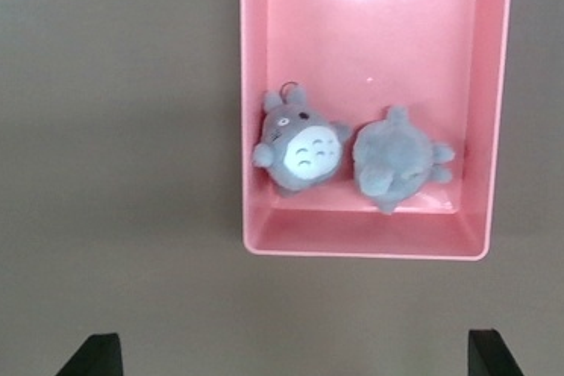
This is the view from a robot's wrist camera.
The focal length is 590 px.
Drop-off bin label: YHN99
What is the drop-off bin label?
The drop-off bin label is YHN99.
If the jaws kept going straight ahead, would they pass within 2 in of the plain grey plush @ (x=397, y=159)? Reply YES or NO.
NO
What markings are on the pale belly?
It has small, dark curved marks on it.
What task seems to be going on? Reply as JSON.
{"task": "putting plush toys into or taking them out of a pink bin"}
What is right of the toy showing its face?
Another grey plush, without a visible face
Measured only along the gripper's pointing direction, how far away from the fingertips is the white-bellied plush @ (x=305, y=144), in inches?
To be level with the white-bellied plush @ (x=305, y=144), the gripper must still advance 16.8 in.
